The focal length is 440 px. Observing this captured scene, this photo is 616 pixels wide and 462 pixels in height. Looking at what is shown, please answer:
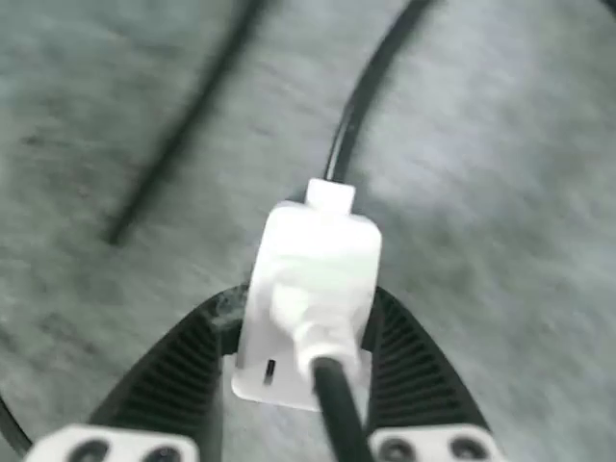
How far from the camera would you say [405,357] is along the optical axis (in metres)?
0.098

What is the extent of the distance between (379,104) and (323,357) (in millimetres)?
72

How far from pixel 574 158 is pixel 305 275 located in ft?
0.278

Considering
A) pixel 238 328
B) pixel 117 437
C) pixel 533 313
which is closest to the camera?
pixel 117 437

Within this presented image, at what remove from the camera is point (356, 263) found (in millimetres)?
108

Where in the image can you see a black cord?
(336, 402)

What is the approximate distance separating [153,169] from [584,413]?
0.160 metres

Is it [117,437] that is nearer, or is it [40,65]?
[117,437]

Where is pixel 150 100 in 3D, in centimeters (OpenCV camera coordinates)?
(-4.3, -3.6, 12.5)

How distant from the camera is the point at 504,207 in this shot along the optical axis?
0.130 m

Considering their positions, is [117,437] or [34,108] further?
[34,108]

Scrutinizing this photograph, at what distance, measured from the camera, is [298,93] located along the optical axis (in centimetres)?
12.3

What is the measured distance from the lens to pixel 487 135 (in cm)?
12.4

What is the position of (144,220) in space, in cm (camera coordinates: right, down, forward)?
(-4.8, -0.2, 13.4)

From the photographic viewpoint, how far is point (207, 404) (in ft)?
0.289

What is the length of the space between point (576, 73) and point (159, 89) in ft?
0.377

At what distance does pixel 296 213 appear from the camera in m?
0.109

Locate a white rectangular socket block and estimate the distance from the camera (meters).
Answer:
[318, 242], 0.108 meters

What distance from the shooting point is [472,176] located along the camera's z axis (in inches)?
5.02
